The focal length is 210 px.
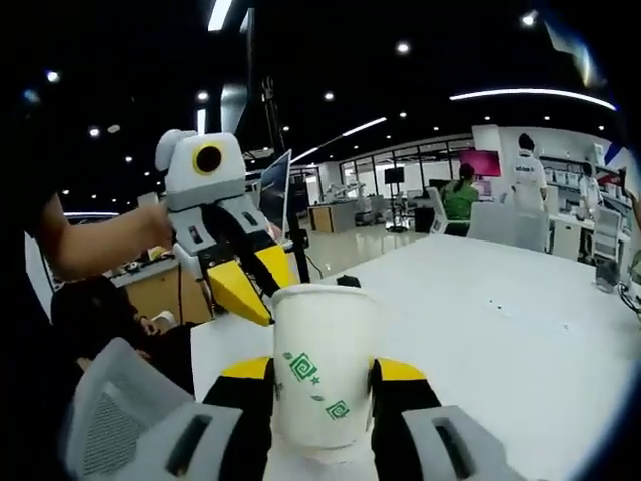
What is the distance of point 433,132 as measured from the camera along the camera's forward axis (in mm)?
3992

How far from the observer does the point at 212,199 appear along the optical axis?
0.558 ft

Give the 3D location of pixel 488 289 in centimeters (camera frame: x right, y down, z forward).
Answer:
(45.3, 8.4, 43.8)

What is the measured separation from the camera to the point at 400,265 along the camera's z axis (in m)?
0.712

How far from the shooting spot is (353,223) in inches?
202.61

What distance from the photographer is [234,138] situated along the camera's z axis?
0.158 meters

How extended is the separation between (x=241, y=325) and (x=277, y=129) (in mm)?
609

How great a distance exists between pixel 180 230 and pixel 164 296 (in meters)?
1.872

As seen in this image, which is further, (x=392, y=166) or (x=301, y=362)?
(x=392, y=166)

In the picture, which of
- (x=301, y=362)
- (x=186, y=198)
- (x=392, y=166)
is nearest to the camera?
(x=301, y=362)

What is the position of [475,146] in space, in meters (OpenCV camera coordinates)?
(3.320, -2.403, 3.179)

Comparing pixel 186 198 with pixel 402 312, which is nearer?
pixel 186 198

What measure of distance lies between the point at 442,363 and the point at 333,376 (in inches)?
11.58

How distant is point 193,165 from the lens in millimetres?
140

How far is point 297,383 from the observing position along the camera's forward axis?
0.084 meters

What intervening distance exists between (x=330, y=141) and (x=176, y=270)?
15.600 feet

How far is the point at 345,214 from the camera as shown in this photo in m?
5.001
